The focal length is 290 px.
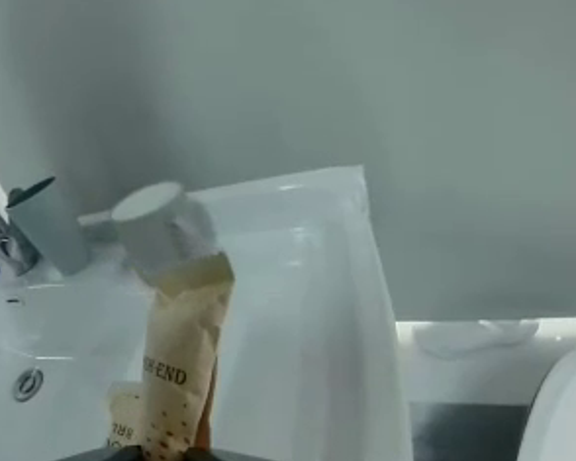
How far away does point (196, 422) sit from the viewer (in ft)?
0.27

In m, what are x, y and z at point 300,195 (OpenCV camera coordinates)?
(0.014, -0.038, 0.341)

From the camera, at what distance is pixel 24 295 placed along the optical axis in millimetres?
345

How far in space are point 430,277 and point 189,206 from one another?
1.546 feet

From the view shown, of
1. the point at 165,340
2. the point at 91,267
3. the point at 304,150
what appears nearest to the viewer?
the point at 165,340

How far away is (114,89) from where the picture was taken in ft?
1.32

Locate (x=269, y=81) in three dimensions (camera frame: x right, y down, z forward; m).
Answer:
(-0.016, -0.202, 0.406)

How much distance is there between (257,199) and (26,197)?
29.7 cm

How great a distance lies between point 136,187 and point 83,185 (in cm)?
12.2

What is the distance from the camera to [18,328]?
0.32 m

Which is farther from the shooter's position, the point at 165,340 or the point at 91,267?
the point at 91,267

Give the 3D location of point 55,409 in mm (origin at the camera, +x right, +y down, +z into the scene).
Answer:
(-272, 216, 240)

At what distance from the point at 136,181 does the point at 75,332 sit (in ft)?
0.97

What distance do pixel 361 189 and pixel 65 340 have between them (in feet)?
1.39

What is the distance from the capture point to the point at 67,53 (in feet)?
1.19

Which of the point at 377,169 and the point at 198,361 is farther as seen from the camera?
the point at 377,169

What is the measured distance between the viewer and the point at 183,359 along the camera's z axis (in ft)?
0.27

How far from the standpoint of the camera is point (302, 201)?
0.34 m

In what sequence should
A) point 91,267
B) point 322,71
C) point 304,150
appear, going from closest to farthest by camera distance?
point 91,267, point 322,71, point 304,150

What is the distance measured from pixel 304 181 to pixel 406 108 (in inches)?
7.81

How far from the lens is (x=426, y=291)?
1.931 feet

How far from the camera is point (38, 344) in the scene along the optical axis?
30.5 centimetres

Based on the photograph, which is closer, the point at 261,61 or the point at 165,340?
the point at 165,340
